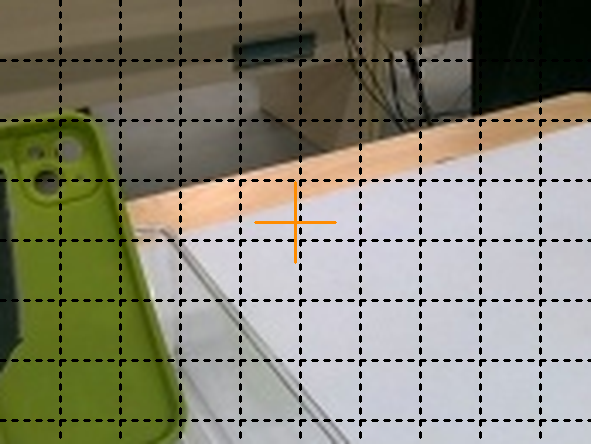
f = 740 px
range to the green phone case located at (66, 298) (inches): 12.4
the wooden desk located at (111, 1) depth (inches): 56.5
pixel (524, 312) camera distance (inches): 16.2
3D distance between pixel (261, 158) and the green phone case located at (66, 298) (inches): 68.4
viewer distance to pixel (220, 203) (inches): 22.1
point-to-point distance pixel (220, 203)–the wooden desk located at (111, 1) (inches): 40.2
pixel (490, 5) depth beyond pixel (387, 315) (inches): 45.4
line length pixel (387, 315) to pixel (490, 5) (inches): 51.7
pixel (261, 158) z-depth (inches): 80.4
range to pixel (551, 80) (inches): 63.6
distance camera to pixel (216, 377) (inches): 12.9
